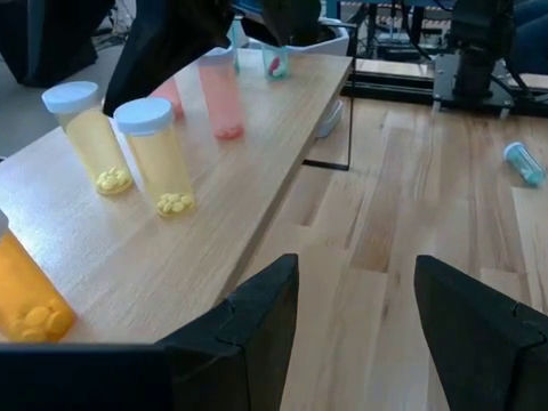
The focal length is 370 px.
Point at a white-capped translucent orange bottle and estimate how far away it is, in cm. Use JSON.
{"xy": [143, 115], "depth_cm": 17.1}
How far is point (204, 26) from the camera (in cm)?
23.1
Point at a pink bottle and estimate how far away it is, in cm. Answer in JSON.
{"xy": [219, 85], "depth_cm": 24.8}
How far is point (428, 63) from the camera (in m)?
0.741
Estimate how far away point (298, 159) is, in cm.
25.7
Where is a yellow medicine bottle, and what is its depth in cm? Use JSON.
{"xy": [72, 97], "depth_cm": 18.5}
